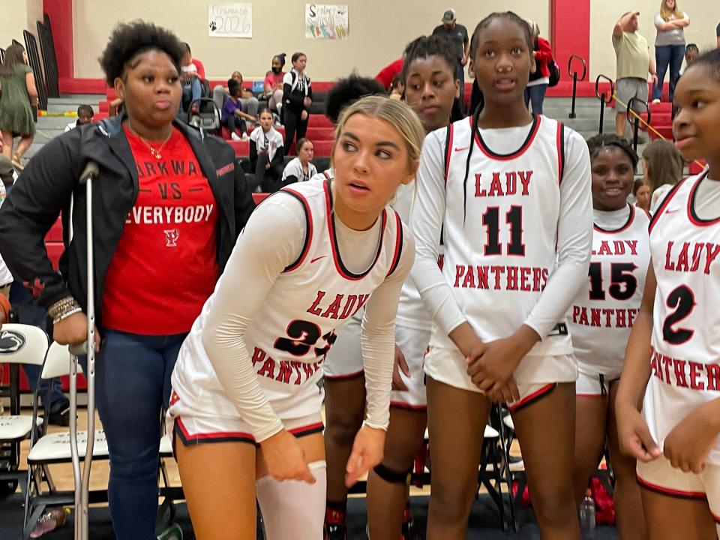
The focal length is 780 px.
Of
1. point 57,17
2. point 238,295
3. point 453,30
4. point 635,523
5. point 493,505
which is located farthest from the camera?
point 57,17

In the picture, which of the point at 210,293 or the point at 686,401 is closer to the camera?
the point at 686,401

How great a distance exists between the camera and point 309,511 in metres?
1.99

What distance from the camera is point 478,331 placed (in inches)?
90.0

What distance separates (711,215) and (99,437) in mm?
2830

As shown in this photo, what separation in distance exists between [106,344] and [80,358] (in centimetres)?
134

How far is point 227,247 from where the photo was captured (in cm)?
256

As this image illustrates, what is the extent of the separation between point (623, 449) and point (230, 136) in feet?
34.6

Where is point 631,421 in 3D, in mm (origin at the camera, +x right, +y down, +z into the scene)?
(707, 393, 2021)

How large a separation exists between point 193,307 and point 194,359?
1.68 feet

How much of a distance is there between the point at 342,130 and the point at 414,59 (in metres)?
0.95

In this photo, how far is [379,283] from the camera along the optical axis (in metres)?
2.04

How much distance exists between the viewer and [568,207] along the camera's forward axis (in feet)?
7.67

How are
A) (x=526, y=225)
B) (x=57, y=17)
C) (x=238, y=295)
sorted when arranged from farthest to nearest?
(x=57, y=17)
(x=526, y=225)
(x=238, y=295)

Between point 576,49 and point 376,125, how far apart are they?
46.8ft

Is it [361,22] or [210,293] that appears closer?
[210,293]

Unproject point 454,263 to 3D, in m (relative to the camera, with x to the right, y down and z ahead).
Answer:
(0.29, -0.02, 2.38)

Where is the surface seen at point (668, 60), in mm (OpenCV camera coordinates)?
(4902, -3329, 12352)

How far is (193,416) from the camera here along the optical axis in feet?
6.37

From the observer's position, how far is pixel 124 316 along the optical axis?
243 cm

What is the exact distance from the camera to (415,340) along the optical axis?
270cm

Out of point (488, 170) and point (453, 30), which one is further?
point (453, 30)

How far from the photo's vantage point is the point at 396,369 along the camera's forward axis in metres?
2.63
